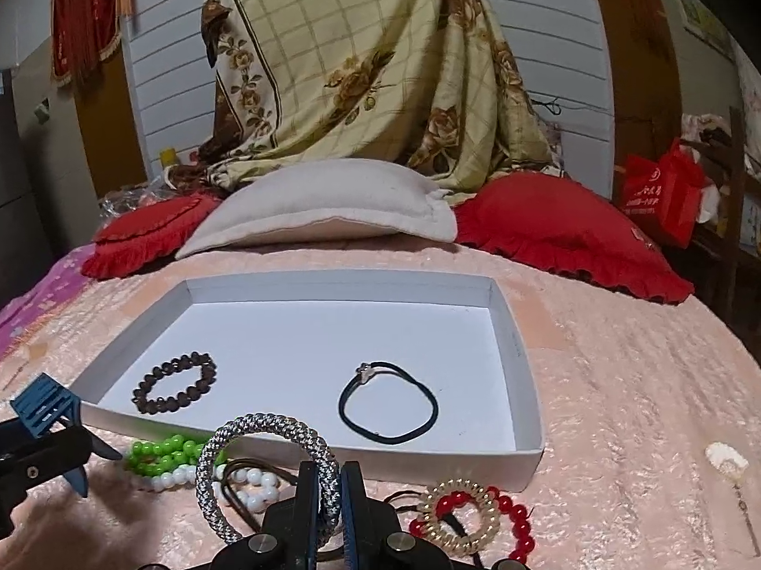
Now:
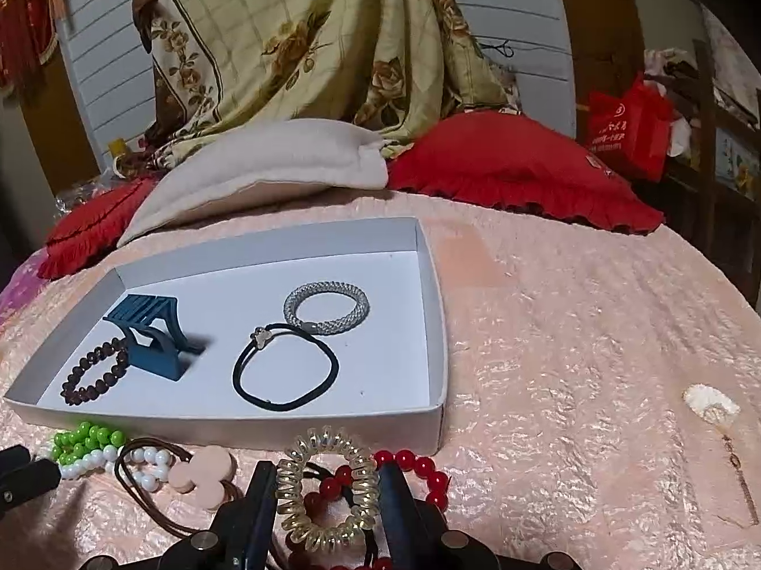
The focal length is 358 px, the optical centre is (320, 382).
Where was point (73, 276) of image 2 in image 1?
[125, 279]
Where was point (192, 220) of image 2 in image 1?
[257, 244]
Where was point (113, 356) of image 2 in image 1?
[194, 370]
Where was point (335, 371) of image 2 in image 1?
[436, 412]
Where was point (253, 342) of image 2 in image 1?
[357, 377]
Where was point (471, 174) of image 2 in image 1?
[530, 237]
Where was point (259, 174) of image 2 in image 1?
[336, 210]
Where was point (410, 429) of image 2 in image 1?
[515, 469]
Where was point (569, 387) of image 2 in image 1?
[620, 440]
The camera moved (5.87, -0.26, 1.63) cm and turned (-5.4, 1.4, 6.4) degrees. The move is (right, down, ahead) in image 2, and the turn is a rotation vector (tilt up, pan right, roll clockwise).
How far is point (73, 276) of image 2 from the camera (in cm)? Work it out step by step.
Same point in image 1: (125, 279)
Lens distortion: too large to triangulate
Depth ~ 50.0 cm
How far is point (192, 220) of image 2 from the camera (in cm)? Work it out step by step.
Same point in image 1: (257, 244)
Lens distortion: too large to triangulate
Depth ~ 47.6 cm
